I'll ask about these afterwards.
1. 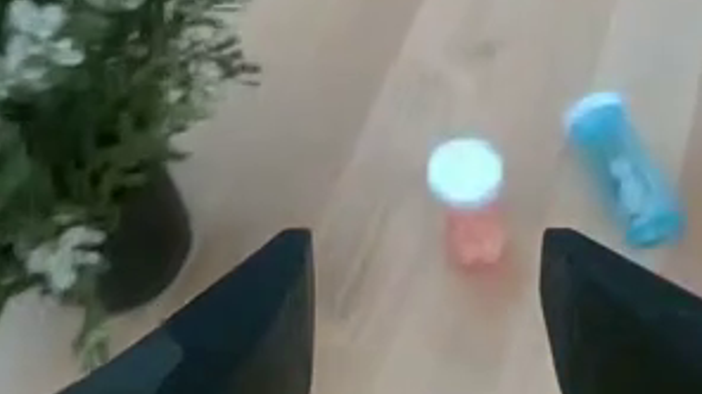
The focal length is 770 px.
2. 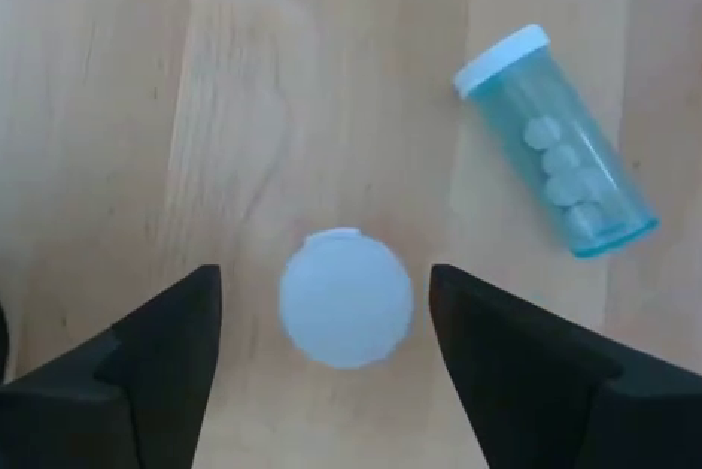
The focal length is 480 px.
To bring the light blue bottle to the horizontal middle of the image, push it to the left.
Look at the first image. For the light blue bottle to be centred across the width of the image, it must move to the left.
